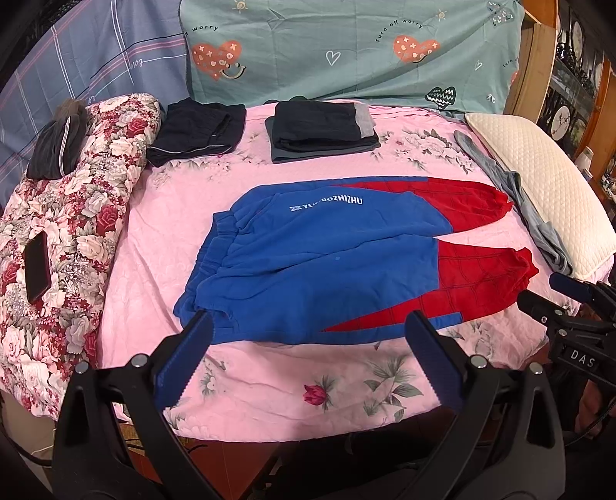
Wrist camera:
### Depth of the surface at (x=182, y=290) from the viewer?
32.8 centimetres

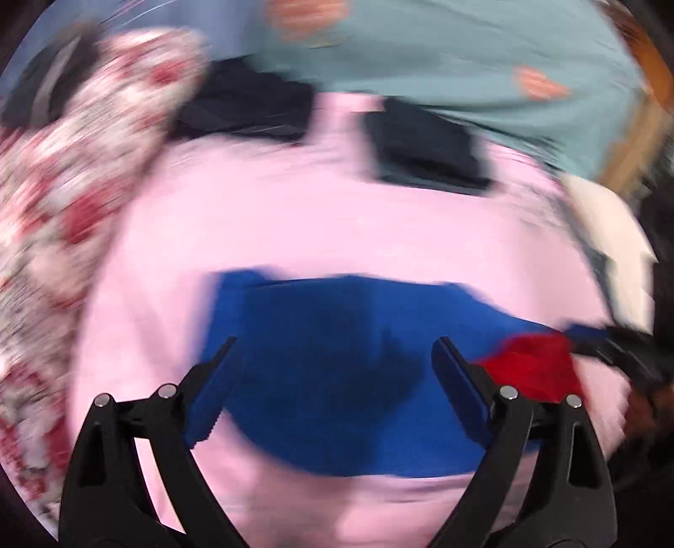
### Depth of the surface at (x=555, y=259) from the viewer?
36.3 centimetres

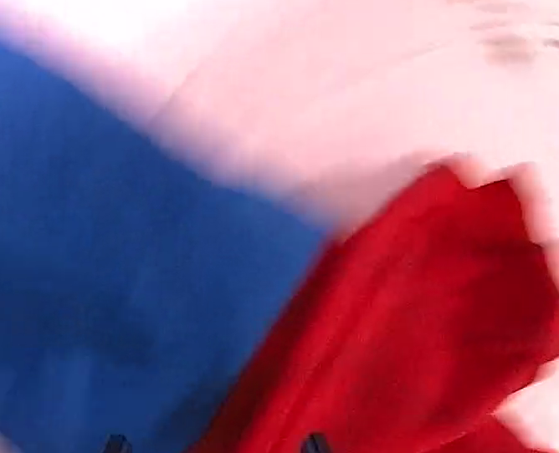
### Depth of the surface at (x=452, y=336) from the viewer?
19.0 centimetres

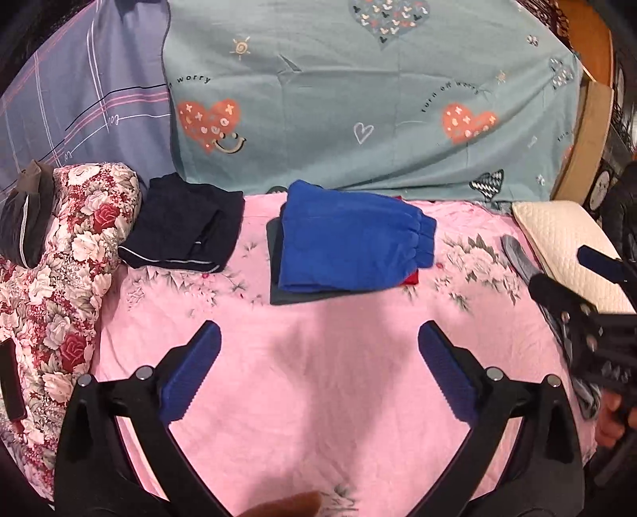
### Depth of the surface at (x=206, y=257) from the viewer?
42.0 centimetres

